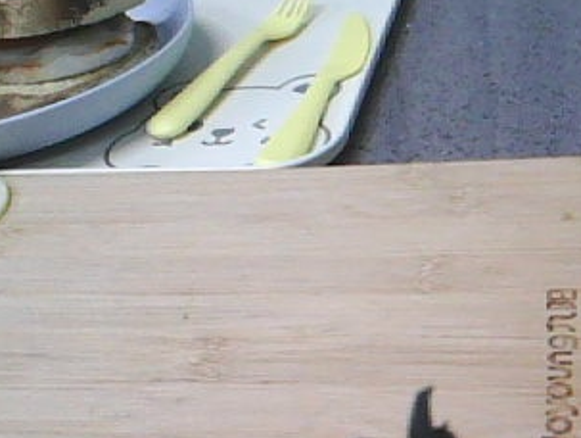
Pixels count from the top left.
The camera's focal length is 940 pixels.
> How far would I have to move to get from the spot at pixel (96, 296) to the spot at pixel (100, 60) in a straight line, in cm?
The distance separating the spot at pixel (96, 296) and the spot at pixel (100, 60) is roughly 17.1 cm.
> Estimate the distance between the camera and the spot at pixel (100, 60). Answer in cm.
From the lens, the spot at pixel (100, 60) is about 49.2 cm away.
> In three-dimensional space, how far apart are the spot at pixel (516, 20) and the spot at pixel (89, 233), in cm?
The distance from the spot at pixel (516, 20) to the spot at pixel (89, 233) is 27.1 cm.
